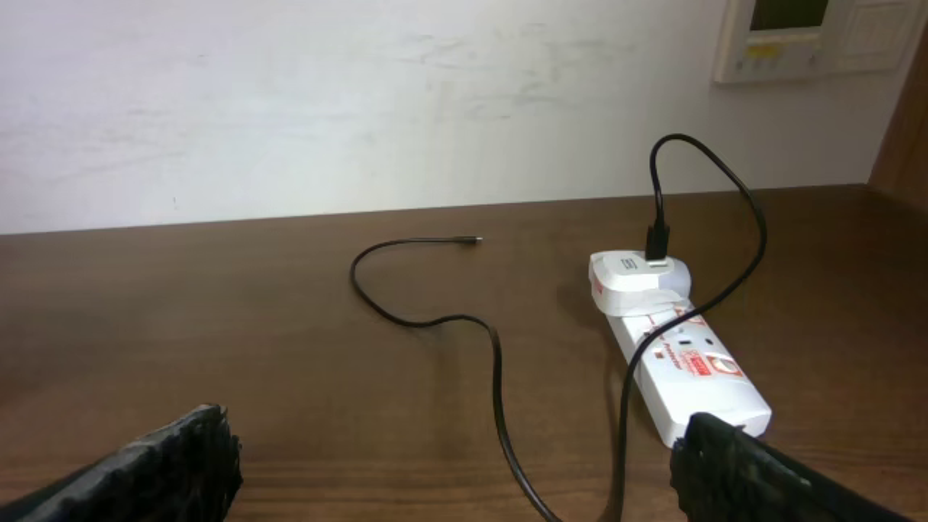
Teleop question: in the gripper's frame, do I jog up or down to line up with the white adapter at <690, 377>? Move down.
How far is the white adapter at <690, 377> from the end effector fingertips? I estimate 25.6cm.
